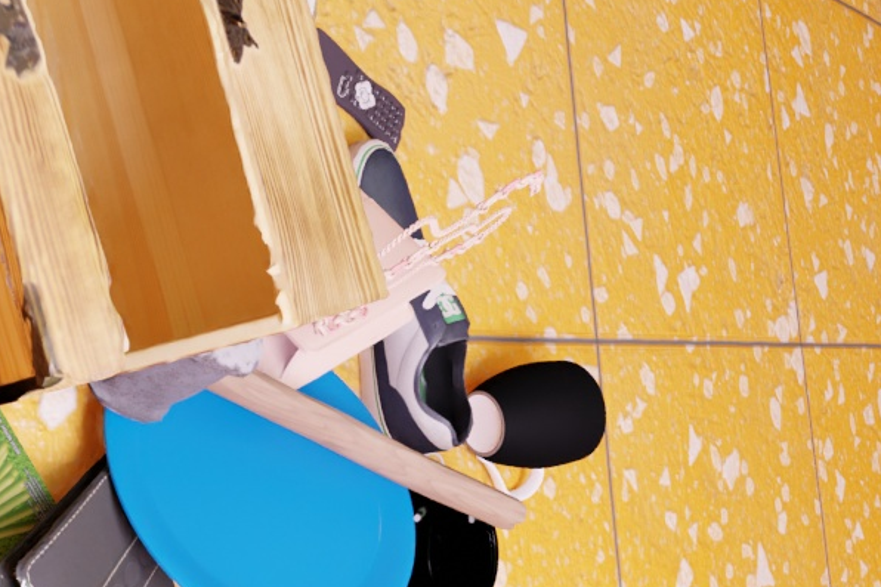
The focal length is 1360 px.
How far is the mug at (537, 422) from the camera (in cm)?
108.3
